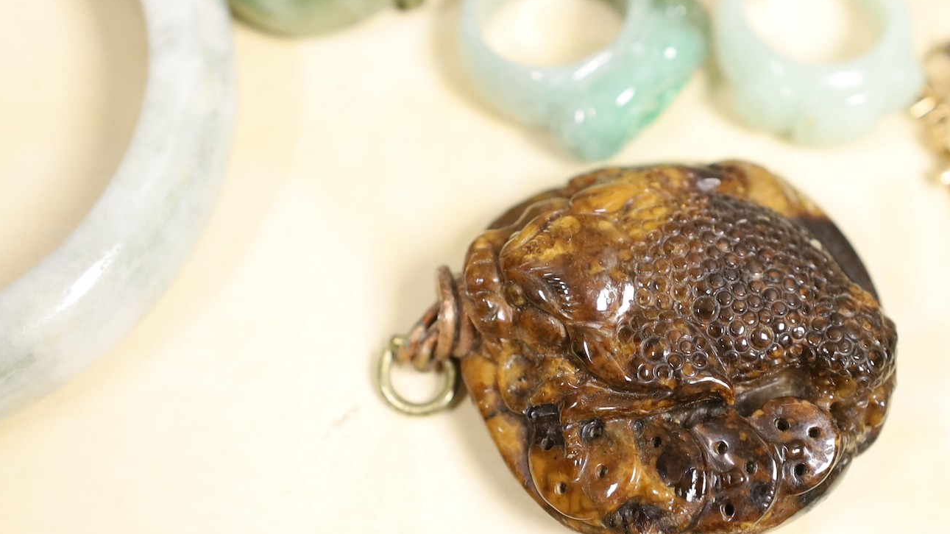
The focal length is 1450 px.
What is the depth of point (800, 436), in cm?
14.9
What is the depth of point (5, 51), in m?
0.180
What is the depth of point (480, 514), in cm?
16.1
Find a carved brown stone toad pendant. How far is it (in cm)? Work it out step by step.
Pixel: (667, 353)
Opposite edges: (424, 319), (891, 386)
Size in the image = √((891 − 424)² + (386 − 319)²) = 472 px
Physical size ≈ 4.9 cm
Distance from the camera = focal length × physical size ÷ size in the image = 1450 × 4.9 ÷ 472 = 15.1 cm
